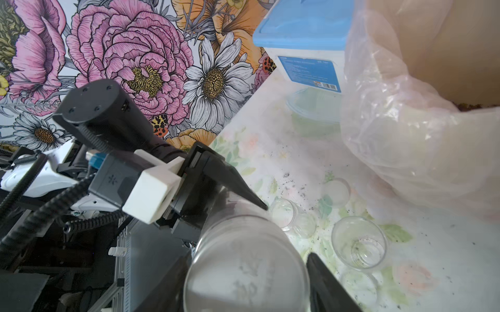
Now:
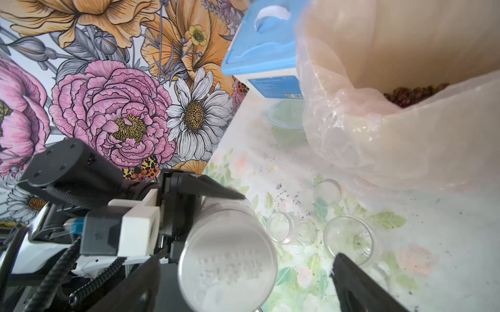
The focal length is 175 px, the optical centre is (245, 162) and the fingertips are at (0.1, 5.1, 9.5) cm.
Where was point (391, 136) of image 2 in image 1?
[455, 139]
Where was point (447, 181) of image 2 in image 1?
[487, 204]
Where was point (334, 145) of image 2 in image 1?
[376, 138]
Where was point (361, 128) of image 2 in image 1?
[420, 122]
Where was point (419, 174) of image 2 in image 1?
[466, 190]
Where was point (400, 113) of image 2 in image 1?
[475, 113]
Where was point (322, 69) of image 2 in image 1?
[381, 49]
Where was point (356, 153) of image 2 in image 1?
[400, 152]
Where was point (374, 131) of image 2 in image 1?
[435, 129]
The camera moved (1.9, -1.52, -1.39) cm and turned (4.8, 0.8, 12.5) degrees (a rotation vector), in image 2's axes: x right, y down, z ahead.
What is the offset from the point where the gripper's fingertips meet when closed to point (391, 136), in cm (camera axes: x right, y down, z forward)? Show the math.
In image 1: (455, 139)
Lens distortion: small
Corrected for the turn = (455, 139) rotated by (-4.8, -0.8, -12.5) degrees = (438, 111)
Disparity in x = 438 - 391 = 47 px
Pixels from centre = 438 - 245 = 193 px
Depth = (focal length * move right - pixels from centre * move ahead) / disparity = (175 * 1.9 - 193 * (-1.39)) / 47 = (332.5 - (-268.27)) / 47 = 600.77 / 47 = 12.8 cm
Right of the camera = (x - centre x) * depth / focal length = (391 - 245) * 12.8 / 175 = 10.7 cm
Down from the camera = (y - centre y) * depth / focal length = (136 - 162) * 12.8 / 175 = -1.9 cm
Offset = (right, down, depth) - fingertips = (10.7, -1.9, 12.8) - (0.1, 5.1, 9.5) = (10.6, -7.0, 3.3) cm
Between the fingers? no
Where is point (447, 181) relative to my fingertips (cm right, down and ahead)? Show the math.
In image 1: (487, 204)
Lens distortion: small
Corrected for the turn = (487, 204) rotated by (-4.8, -0.8, -12.5) degrees = (487, 165)
Disparity in x = 487 - 447 = 40 px
Pixels from centre = 487 - 245 = 242 px
Depth = (focal length * move right - pixels from centre * move ahead) / disparity = (175 * 1.9 - 242 * (-1.39)) / 40 = (332.5 - (-336.38)) / 40 = 668.88 / 40 = 16.7 cm
Right of the camera ~ 19.3 cm
Down from the camera ~ 1.6 cm
Offset = (right, down, depth) - fingertips = (19.3, 1.6, 16.7) - (0.1, 5.1, 9.5) = (19.2, -3.5, 7.2) cm
Between the fingers? no
